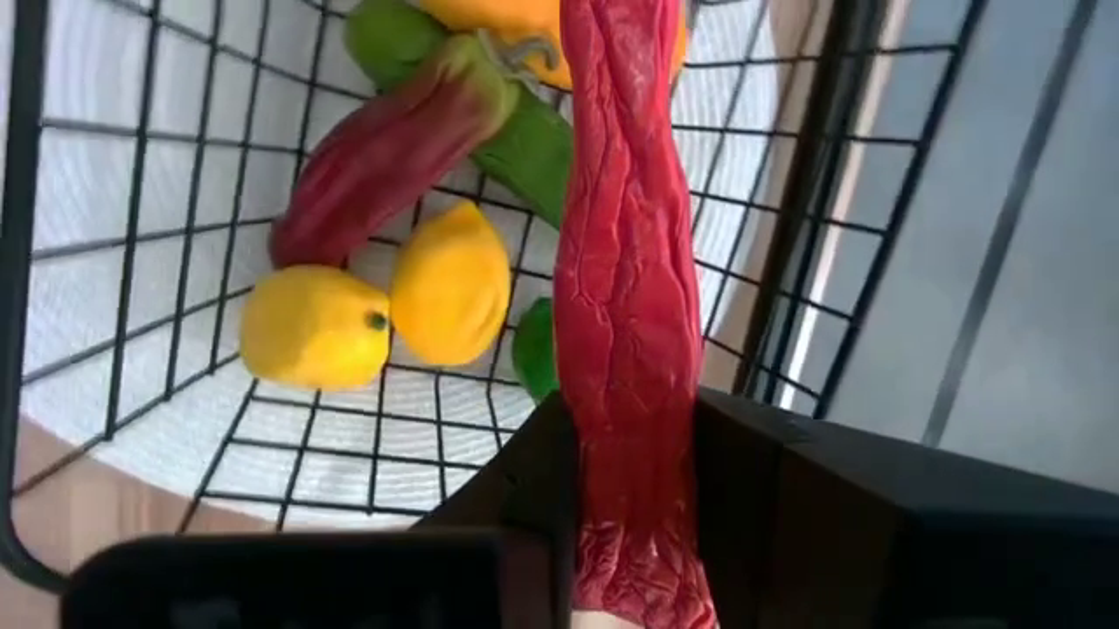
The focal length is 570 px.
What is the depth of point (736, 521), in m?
0.070
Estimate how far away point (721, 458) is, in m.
0.078
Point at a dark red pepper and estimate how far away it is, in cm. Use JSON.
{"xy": [387, 154], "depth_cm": 19.6}
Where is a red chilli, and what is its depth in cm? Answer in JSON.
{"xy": [626, 299], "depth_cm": 8.6}
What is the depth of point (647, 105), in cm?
8.5
